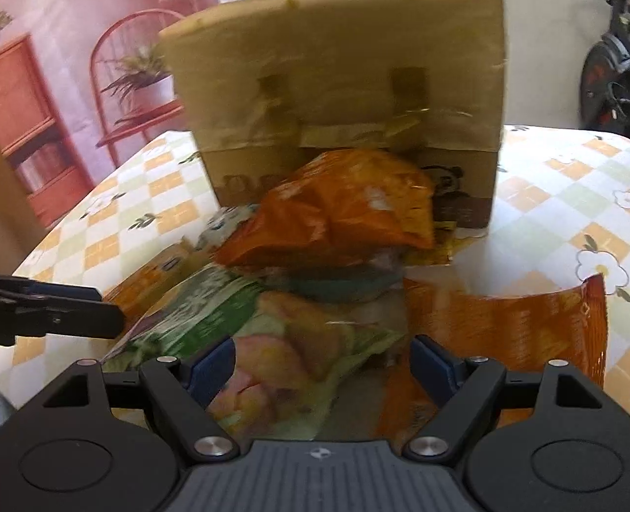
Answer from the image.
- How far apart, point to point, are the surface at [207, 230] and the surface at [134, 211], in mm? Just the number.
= 199
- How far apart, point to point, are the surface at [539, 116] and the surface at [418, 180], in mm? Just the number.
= 1599
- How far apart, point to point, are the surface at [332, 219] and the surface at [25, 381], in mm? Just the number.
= 342
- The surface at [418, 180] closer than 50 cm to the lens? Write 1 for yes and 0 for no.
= 1
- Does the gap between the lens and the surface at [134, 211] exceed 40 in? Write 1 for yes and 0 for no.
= 0
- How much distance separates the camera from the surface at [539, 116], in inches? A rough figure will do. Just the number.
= 54
